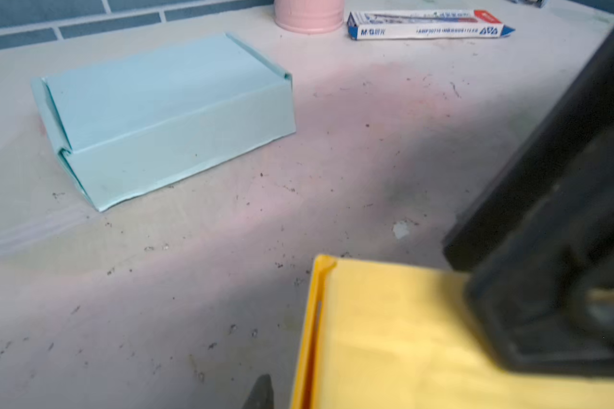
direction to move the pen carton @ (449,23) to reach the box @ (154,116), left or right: left
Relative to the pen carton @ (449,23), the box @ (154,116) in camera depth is closer.
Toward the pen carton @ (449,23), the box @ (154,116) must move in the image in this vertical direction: up.
